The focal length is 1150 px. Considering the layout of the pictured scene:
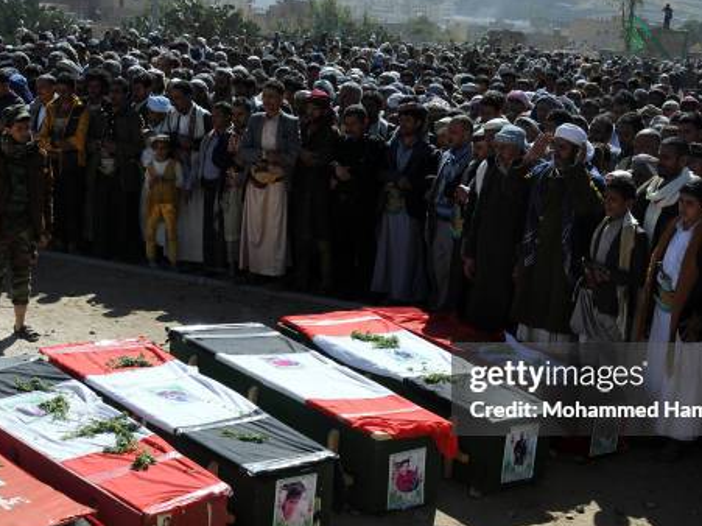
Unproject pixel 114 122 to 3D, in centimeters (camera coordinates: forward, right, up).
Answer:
(1102, -226, 135)

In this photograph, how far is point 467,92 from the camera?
13.8 meters

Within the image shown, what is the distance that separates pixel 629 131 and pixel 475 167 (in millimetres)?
2101

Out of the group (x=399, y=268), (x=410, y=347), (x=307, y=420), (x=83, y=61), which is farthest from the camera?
(x=83, y=61)

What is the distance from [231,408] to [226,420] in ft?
0.56

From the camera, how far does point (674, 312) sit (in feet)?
22.5

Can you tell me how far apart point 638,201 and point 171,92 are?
4.88 metres

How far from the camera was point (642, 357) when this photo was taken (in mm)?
7241

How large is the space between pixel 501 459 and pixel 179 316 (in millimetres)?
4081

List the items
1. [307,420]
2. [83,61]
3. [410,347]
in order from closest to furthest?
[307,420] < [410,347] < [83,61]

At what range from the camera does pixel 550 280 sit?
7.65 metres

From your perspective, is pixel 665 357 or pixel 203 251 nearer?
pixel 665 357

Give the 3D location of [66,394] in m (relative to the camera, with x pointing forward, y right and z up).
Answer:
(6.13, -1.52, -0.70)

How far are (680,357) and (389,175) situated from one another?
3354mm

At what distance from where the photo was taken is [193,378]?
21.5ft

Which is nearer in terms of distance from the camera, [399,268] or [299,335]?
[299,335]

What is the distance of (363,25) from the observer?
57.8 metres

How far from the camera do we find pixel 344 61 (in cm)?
2178

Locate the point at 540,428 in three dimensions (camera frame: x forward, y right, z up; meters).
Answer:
(6.70, 1.11, -0.97)

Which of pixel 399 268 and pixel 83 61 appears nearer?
pixel 399 268

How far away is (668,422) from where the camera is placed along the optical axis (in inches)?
284

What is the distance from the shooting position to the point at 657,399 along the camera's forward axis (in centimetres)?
723

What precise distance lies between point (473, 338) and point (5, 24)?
87.5 feet
